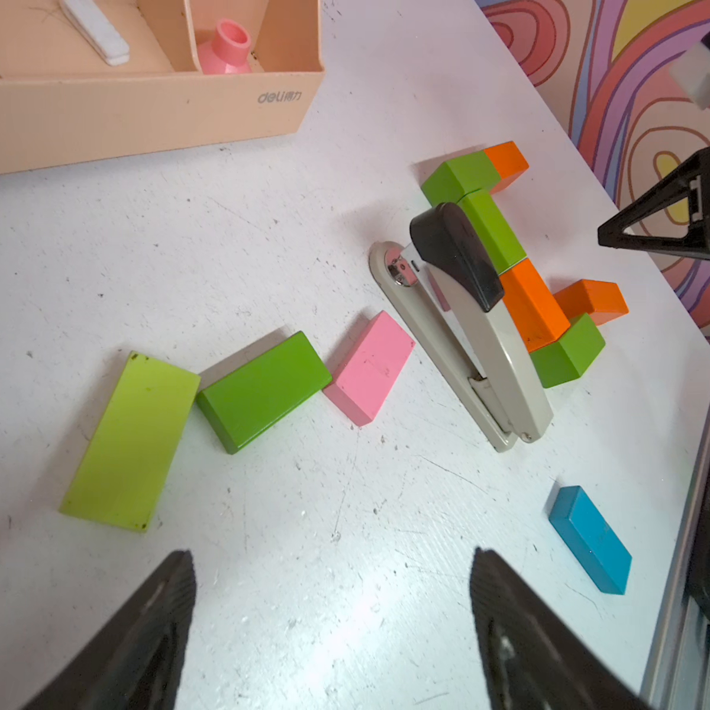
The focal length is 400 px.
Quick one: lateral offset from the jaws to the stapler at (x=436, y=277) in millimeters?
right by 62 millimetres
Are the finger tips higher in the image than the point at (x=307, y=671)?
yes
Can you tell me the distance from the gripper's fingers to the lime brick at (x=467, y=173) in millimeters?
295 millimetres
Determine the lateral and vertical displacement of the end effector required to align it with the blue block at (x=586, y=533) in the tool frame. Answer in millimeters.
right by 161 millimetres; down by 121 millimetres
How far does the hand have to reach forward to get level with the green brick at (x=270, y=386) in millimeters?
93 millimetres
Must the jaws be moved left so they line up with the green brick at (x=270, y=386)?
yes
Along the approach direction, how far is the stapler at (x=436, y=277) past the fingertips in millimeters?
162 millimetres
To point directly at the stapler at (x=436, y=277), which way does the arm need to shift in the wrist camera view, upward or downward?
up
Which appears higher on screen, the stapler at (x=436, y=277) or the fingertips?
the stapler at (x=436, y=277)
